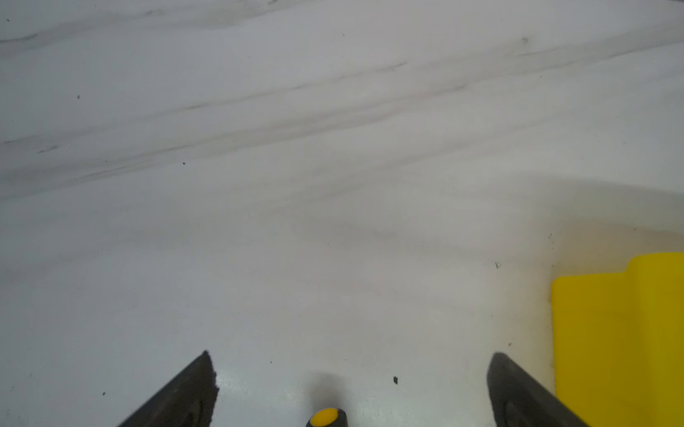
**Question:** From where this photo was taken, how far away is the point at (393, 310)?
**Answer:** 7.9 inches

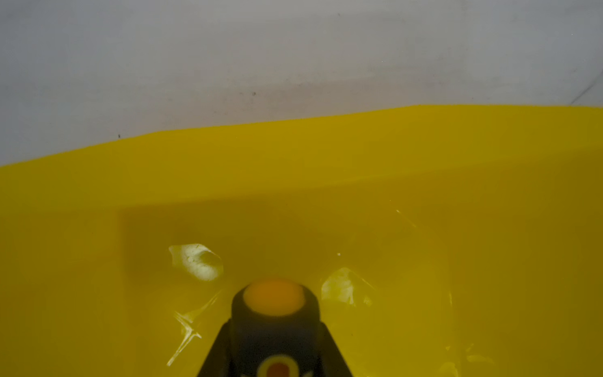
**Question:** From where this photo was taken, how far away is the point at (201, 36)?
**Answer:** 5.2 inches

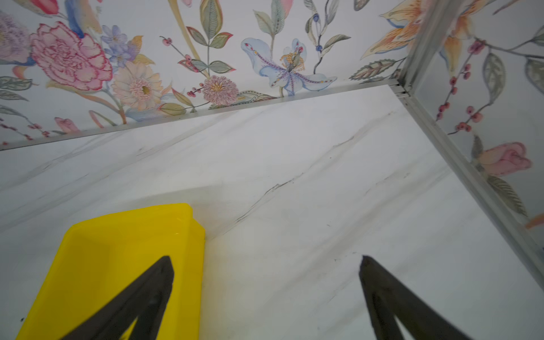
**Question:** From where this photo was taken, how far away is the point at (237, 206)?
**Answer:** 12.9 inches

